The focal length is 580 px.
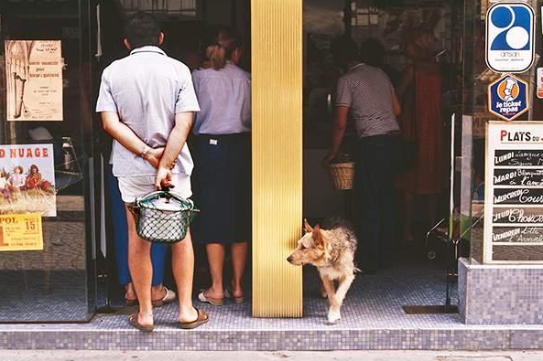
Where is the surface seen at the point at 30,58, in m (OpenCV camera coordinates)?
(-1.64, -0.83, 3.94)

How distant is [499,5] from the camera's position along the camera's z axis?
3792mm

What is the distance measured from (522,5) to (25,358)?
3.98 metres

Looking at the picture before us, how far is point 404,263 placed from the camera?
5506mm

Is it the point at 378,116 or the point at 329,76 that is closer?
the point at 378,116

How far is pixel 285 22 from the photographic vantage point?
384cm

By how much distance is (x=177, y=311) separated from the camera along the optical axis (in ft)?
14.0

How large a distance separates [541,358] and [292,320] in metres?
1.63

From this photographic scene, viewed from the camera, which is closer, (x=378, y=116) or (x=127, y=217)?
(x=127, y=217)

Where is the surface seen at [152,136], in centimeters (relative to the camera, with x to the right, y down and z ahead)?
(-75, -28, 366)

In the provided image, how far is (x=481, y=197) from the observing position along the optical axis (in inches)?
154

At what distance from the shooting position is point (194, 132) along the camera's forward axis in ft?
13.9

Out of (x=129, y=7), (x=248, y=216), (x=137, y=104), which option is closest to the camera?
(x=137, y=104)

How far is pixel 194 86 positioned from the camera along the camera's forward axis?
4.17m

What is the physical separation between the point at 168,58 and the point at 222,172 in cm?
94

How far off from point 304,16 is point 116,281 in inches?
162

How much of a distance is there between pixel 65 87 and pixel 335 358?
2570 mm

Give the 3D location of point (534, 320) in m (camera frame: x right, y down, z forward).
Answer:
(1.77, 0.94, 3.89)

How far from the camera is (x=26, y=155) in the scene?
13.1 feet

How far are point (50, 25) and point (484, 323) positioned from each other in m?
3.56

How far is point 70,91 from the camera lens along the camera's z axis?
395 centimetres

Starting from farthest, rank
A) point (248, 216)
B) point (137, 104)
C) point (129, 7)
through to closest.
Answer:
point (129, 7) → point (248, 216) → point (137, 104)

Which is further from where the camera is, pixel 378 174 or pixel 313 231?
pixel 378 174
